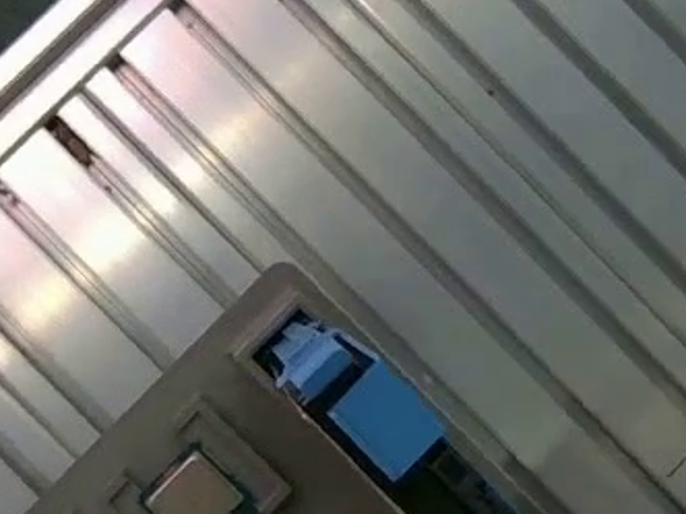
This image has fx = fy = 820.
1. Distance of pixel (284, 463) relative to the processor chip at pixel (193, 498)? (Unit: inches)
1.7
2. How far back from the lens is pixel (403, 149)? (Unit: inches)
15.3
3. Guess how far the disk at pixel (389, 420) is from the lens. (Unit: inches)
8.7
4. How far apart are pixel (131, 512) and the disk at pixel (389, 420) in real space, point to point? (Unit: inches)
6.9
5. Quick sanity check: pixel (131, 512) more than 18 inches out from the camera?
no
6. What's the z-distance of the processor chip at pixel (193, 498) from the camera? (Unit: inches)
13.7
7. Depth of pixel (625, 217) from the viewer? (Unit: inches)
15.9
